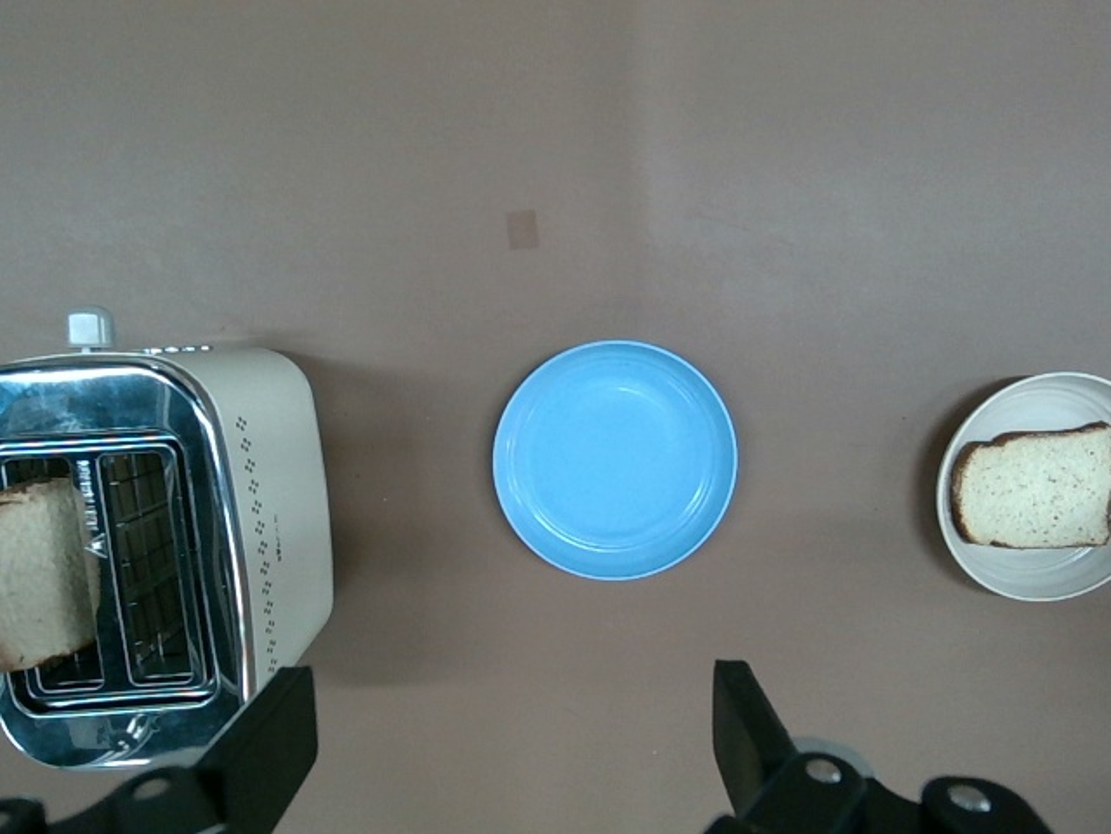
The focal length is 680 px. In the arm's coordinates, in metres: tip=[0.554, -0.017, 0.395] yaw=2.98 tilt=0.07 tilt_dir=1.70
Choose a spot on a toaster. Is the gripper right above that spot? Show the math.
Toaster: at (186, 447)
Where the gripper would land: (539, 428)
Gap right in the image ≈ -0.195 m
Gap up in the image ≈ 0.021 m, ignoring height (the point only appears below the landing spot because of the viewpoint)
Image right, in the arm's axes = (cos(yaw), sin(yaw)) = (cos(2.98), sin(2.98)) = (-0.987, 0.161)
Image up, in the arm's axes = (-sin(yaw), cos(yaw)) = (-0.161, -0.987)
Move = gap right × image right + gap up × image up = -0.195 × (-0.987, 0.161) + 0.021 × (-0.161, -0.987) = (0.189, -0.052) m
Goal = tip + move = (0.554, -0.017) + (0.189, -0.052) = (0.743, -0.069) m
Length of the move = √(0.189² + (-0.052)²) = 0.196 m
Lined up (within 0.02 m)? 0.196 ≥ 0.02, so no
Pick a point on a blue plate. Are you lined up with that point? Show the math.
Blue plate: at (615, 443)
Where the gripper would land: (539, 428)
Gap right in the image ≈ 0.062 m
Gap up in the image ≈ -0.014 m
Image right, in the arm's axes = (cos(yaw), sin(yaw)) = (cos(2.98), sin(2.98)) = (-0.987, 0.161)
Image up, in the arm's axes = (-sin(yaw), cos(yaw)) = (-0.161, -0.987)
Move = gap right × image right + gap up × image up = 0.062 × (-0.987, 0.161) + (-0.014) × (-0.161, -0.987) = (-0.059, 0.024) m
Goal = tip + move = (0.554, -0.017) + (-0.059, 0.024) = (0.495, 0.007) m
Length of the move = √((-0.059)² + 0.024²) = 0.064 m
Lined up (within 0.02 m)? 0.064 ≥ 0.02, so no
